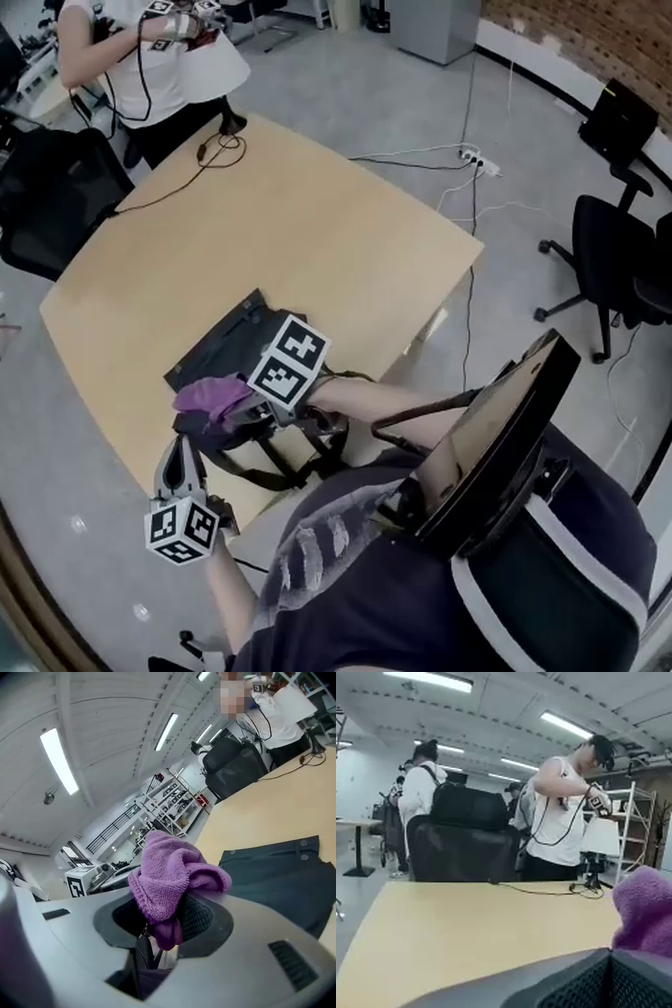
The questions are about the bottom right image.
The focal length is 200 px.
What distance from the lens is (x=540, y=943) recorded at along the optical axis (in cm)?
47.3

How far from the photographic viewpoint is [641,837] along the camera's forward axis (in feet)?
10.481

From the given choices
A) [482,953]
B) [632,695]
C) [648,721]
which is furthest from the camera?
[648,721]

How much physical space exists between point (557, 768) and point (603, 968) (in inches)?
41.07

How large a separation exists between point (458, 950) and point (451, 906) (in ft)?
0.781

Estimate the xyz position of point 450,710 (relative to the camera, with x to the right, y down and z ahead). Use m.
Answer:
(-1.245, -2.486, 4.042)

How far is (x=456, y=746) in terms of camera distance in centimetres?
549.7

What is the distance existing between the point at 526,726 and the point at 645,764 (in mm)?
2540

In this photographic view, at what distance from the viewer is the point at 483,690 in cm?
310.8

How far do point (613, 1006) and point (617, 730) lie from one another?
3.607 metres

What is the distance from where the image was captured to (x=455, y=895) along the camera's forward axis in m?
0.767

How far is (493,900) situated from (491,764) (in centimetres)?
559.5

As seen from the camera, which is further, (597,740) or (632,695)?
(632,695)

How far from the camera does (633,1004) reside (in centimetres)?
6.3

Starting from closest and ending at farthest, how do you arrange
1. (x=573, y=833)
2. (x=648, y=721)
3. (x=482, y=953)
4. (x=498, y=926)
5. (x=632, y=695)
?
(x=482, y=953)
(x=498, y=926)
(x=573, y=833)
(x=632, y=695)
(x=648, y=721)

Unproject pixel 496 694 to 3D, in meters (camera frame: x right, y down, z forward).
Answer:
(-0.321, -2.306, 3.143)

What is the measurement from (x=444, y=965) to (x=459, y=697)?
4.165 metres

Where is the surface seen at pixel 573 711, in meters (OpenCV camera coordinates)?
(0.901, -2.025, 2.821)

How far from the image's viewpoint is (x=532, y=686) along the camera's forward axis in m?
2.348

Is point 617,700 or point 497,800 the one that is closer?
point 497,800

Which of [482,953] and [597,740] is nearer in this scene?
[482,953]

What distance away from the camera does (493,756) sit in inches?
224.64

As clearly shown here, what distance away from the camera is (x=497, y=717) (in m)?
4.010
